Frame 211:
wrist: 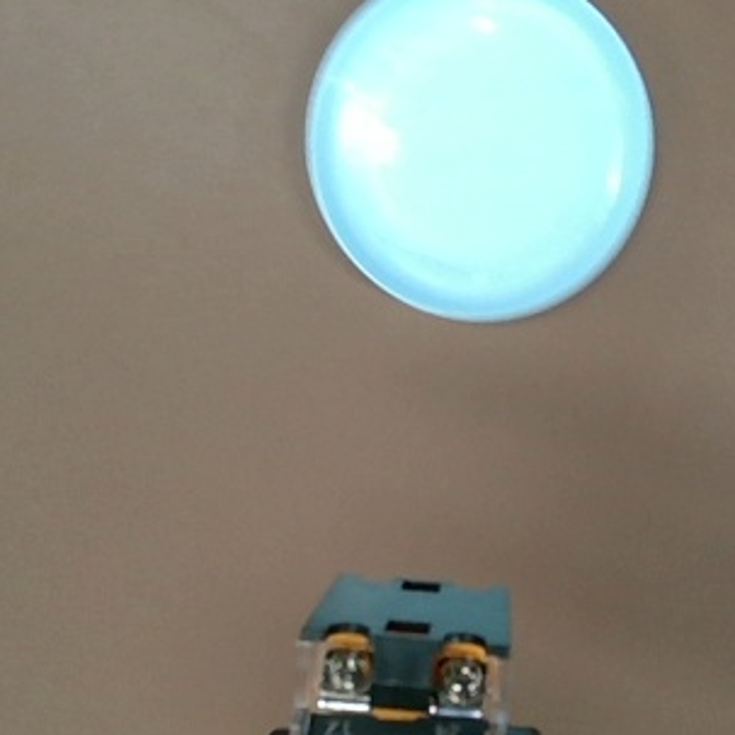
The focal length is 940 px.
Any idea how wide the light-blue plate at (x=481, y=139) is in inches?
7.5
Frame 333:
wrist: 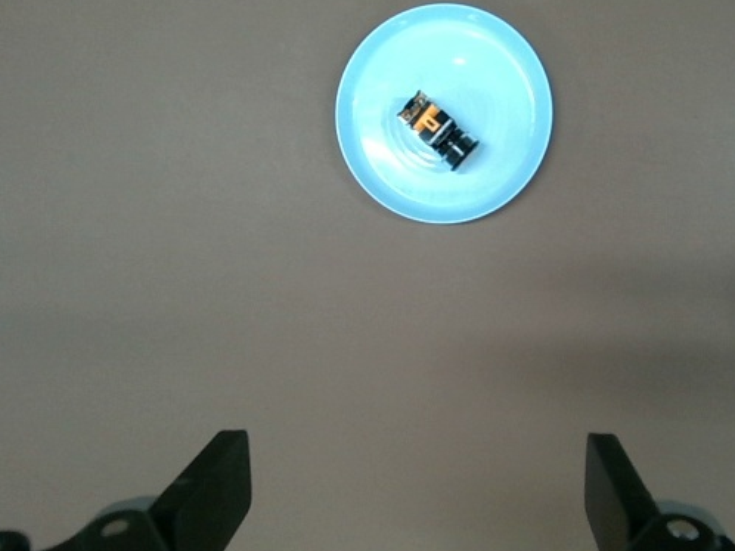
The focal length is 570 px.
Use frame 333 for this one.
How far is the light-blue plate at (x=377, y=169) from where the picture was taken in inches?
20.0
